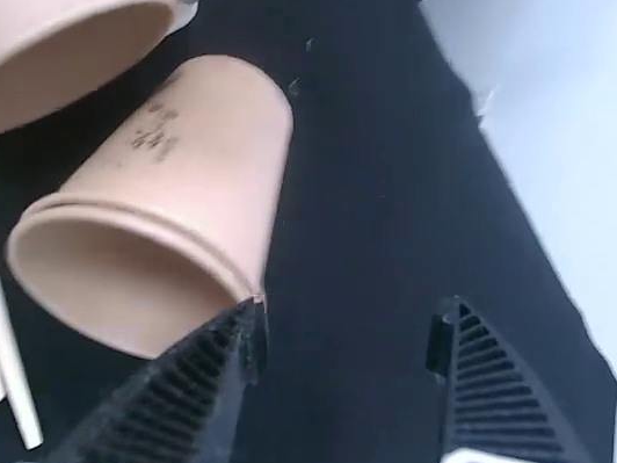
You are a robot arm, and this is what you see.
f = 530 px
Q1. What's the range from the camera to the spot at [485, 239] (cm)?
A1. 40.5 cm.

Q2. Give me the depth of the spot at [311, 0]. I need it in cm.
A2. 31.1 cm.

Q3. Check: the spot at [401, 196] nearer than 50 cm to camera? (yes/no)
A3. Yes.

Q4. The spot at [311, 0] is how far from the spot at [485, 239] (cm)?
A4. 21.7 cm.

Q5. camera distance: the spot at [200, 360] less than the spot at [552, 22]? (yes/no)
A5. Yes.

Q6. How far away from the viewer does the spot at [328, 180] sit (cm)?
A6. 28.7 cm.

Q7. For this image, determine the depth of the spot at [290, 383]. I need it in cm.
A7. 23.9 cm.

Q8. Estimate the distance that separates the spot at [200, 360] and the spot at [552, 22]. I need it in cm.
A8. 105.3 cm.

